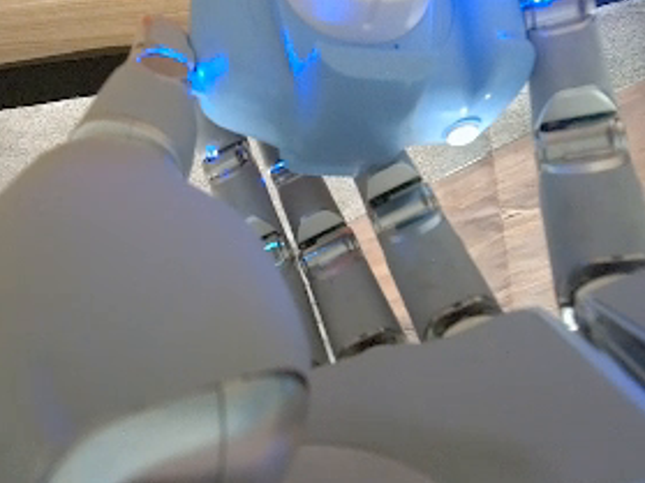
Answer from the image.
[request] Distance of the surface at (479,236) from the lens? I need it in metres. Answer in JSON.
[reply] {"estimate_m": 0.634}
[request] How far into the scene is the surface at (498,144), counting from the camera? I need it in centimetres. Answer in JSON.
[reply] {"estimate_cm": 62.9}
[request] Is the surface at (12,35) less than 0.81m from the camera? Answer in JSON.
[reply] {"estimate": true}
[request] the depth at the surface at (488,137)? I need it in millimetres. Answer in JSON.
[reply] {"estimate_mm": 629}
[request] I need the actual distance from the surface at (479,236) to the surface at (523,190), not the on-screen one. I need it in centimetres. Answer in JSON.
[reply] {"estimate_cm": 7.0}
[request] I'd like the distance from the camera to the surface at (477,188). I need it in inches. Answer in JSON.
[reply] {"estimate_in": 24.7}
